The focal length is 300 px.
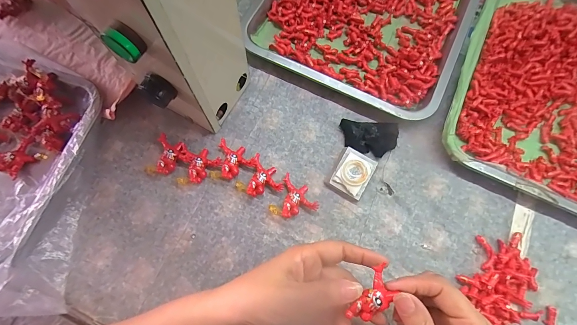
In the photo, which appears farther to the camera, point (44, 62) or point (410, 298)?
point (44, 62)

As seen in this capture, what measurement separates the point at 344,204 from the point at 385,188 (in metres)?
0.051

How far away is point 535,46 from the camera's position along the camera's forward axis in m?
0.376

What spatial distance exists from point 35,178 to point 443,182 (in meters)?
0.454

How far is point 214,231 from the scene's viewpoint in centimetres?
32.2

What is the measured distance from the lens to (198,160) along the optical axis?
1.093ft

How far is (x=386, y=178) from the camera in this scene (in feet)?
1.124

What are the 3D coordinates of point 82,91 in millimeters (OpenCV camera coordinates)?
(-237, -82, 346)

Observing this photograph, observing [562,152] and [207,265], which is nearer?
[207,265]

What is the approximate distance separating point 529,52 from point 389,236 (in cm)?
29.5

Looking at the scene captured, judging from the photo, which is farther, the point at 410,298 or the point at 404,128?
the point at 404,128

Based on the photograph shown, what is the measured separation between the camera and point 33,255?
28.6cm

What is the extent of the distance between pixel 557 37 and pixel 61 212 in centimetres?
60.4

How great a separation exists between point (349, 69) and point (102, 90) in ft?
0.975

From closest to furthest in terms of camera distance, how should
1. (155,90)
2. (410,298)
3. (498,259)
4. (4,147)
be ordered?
(410,298) → (155,90) → (498,259) → (4,147)

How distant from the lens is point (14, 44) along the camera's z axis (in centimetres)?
38.0

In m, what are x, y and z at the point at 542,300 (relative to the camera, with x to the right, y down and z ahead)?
(0.260, 0.140, 0.306)

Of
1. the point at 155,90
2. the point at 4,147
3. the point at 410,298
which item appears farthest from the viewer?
the point at 4,147

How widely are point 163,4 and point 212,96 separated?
12.1 cm

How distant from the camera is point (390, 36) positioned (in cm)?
39.6

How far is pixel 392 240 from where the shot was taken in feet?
1.061

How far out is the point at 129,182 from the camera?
13.19 inches

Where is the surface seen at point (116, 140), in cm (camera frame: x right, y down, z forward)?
(-20.0, -2.5, 34.9)
